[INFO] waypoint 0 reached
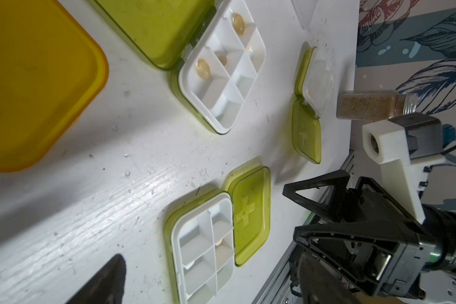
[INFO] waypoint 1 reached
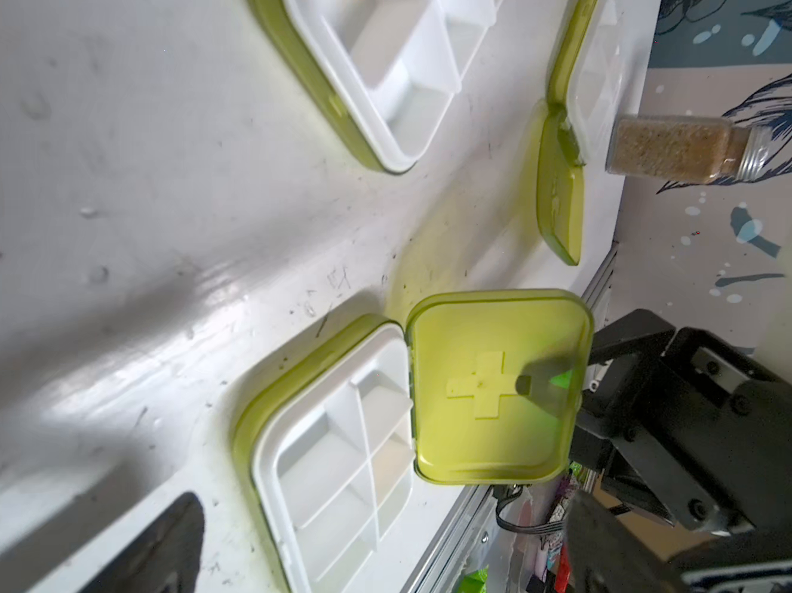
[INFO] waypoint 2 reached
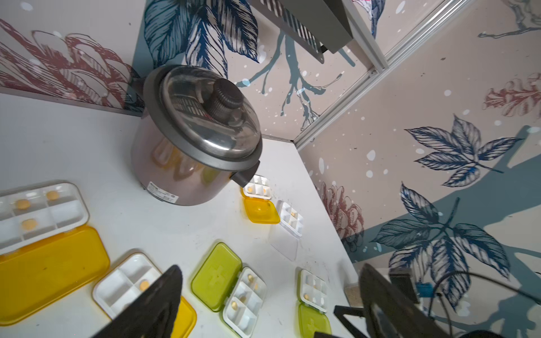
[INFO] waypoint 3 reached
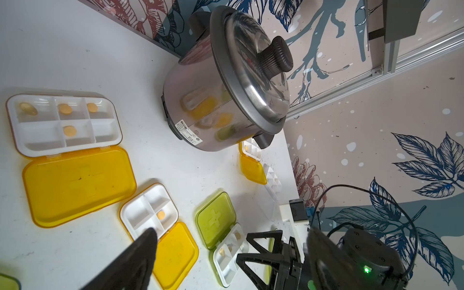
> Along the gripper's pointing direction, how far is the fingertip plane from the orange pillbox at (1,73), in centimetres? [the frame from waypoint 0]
About 3 cm.
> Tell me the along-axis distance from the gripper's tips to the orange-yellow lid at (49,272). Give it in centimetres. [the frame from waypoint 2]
About 9 cm.
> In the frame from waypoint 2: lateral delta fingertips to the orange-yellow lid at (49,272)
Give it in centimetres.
27 cm to the left.
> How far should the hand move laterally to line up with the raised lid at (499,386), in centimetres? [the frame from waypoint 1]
5 cm to the right.
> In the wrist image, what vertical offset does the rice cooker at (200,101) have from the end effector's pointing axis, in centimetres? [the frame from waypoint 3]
3 cm up.
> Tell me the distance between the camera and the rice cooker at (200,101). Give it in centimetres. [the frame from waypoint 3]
About 24 cm.
